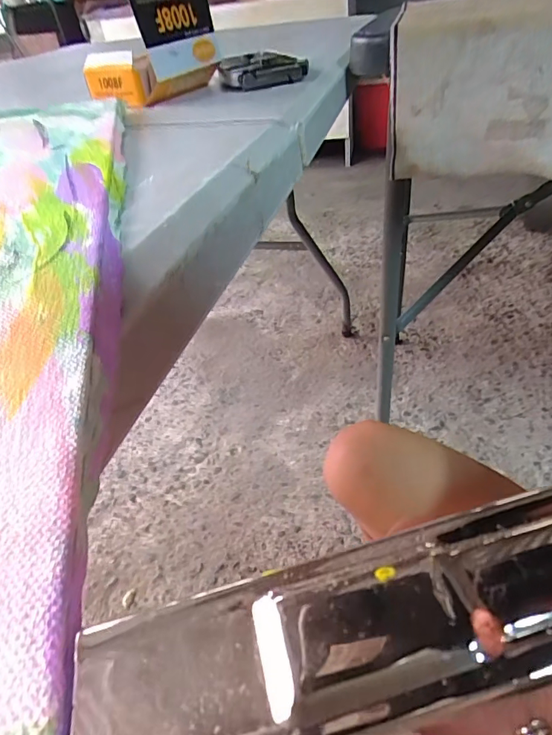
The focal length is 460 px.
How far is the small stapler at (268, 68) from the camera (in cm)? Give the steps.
Opposite edges: (219, 76), (309, 63)
True size ~ 7.9 cm
Apparent size = sqrt((309 - 219)**2 + (76 - 63)**2) = 91 px
Depth = focal length * true size / apparent size = 460 * 7.9 / 91 = 39.9 cm
